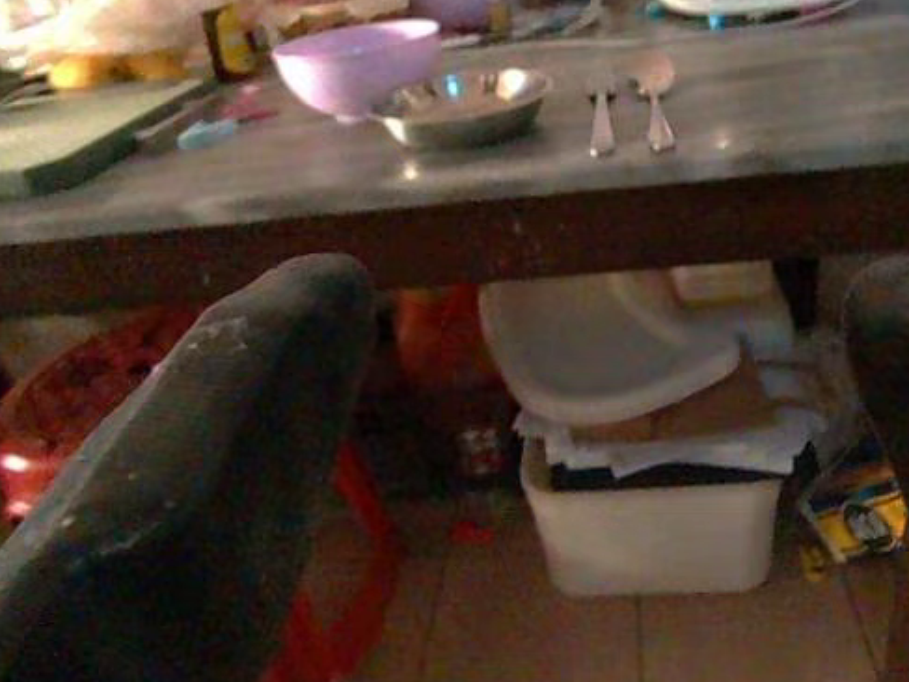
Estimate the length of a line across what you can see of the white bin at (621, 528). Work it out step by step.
True size ~ 30.6 cm
Edge pixels: (535, 515), (770, 552)
Size in the image = sqrt((770 - 535)**2 + (552 - 515)**2) = 238 px
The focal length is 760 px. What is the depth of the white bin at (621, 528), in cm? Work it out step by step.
Depth = focal length * true size / size in the image = 760 * 30.6 / 238 = 97.7 cm
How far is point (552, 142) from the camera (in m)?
0.514
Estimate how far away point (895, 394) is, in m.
0.088
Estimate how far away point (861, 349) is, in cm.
9.7
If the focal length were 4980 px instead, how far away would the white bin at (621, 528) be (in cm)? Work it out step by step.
Depth = focal length * true size / size in the image = 4980 * 30.6 / 238 = 640.3 cm
